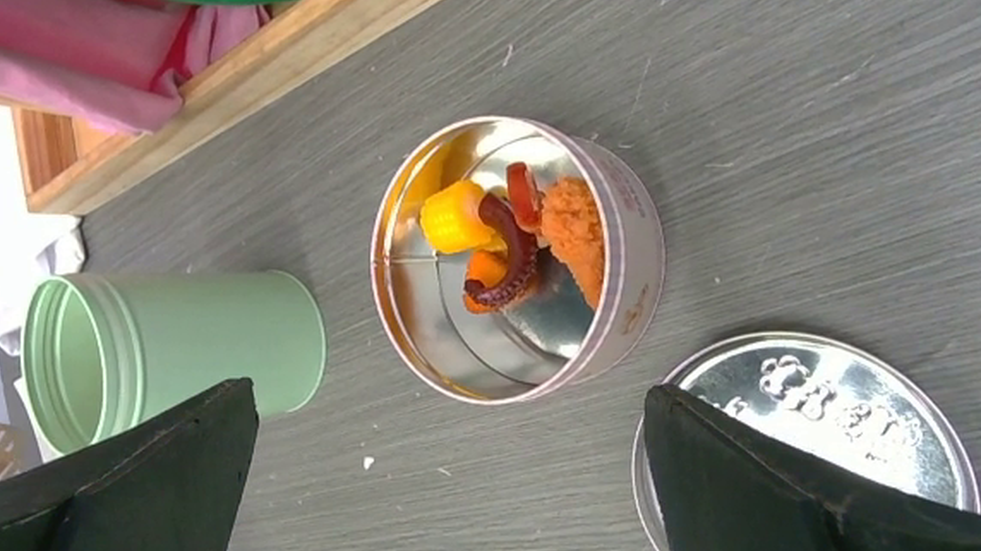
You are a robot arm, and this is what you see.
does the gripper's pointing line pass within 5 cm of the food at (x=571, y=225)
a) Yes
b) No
b
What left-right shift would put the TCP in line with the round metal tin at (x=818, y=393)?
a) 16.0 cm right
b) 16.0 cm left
a
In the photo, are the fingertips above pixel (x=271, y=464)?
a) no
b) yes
b
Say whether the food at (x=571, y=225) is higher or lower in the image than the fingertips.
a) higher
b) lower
a
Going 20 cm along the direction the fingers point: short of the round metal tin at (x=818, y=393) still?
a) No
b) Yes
a
